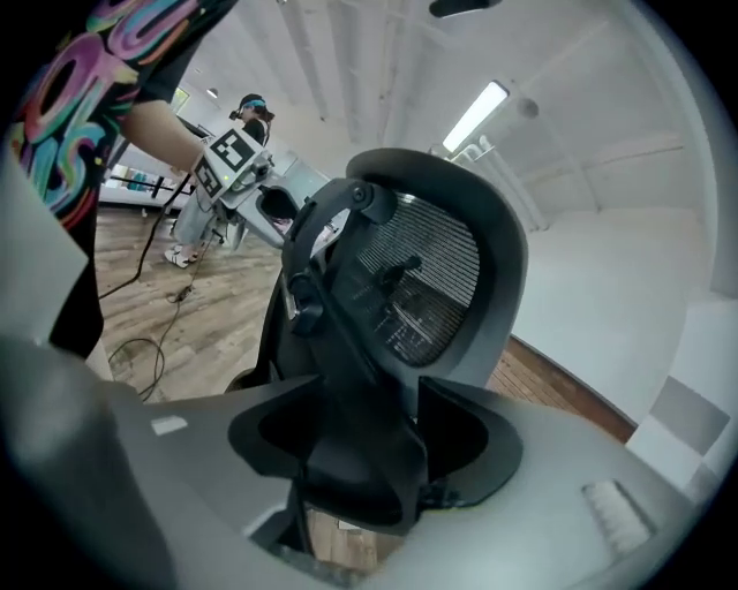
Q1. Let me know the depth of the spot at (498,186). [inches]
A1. 56.9 in

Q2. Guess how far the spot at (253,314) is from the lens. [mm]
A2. 1352 mm

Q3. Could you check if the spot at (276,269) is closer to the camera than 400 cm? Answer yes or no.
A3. yes

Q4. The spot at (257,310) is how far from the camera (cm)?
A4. 142.7 cm

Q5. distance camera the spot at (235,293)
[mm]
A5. 1364 mm

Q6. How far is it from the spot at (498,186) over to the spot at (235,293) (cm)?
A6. 284.4 cm

